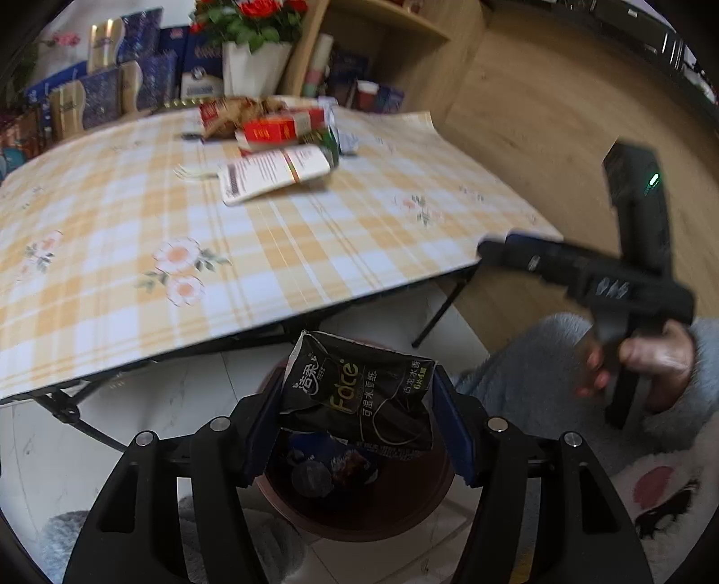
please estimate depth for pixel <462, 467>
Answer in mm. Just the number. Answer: 67
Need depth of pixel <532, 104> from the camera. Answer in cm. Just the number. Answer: 52
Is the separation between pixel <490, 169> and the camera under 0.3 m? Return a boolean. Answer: False
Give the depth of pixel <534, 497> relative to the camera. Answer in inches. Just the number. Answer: 7
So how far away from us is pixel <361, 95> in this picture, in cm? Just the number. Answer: 65
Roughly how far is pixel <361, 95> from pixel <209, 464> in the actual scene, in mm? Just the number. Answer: 877
